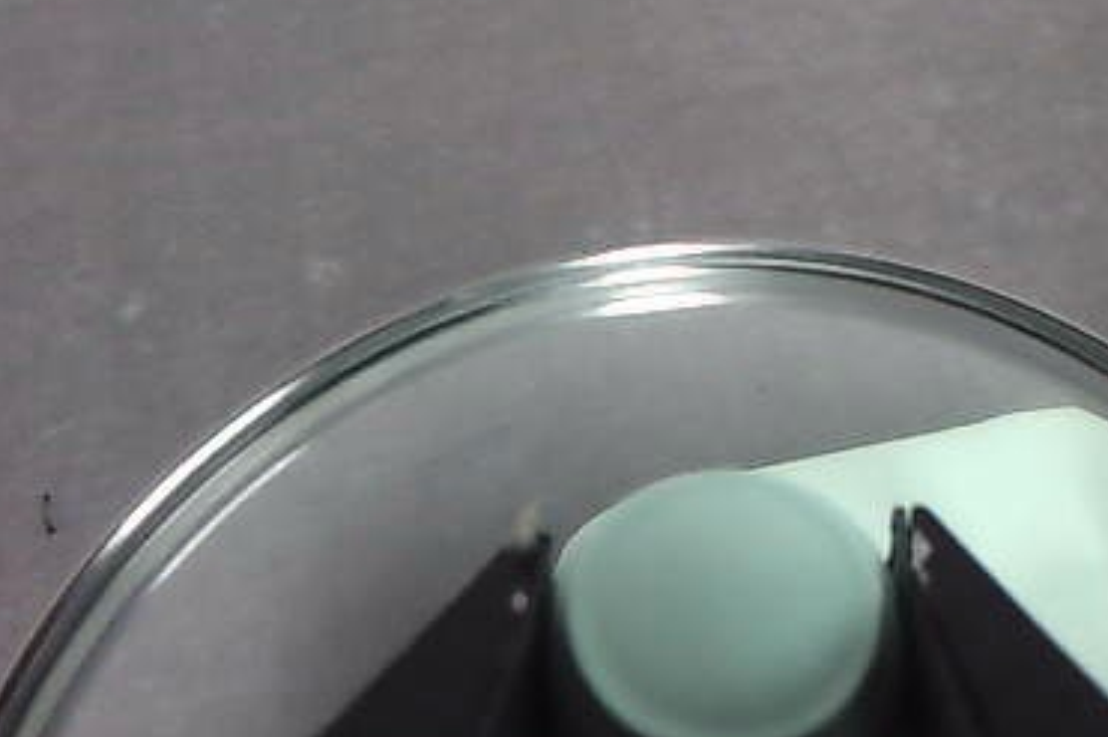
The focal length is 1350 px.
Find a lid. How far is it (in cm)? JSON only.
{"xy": [864, 389], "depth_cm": 18.6}
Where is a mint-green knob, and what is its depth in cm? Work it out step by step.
Location: (724, 663)
Edge pixels: (554, 660), (897, 660)
Apparent size = 897 - 554 = 343 px
Real size ≈ 2.7 cm
Depth = focal length × real size / apparent size = 1350 × 2.7 / 343 = 10.6 cm
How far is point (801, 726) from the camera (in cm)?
10.2
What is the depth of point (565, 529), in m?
0.169
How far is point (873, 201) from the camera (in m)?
0.538
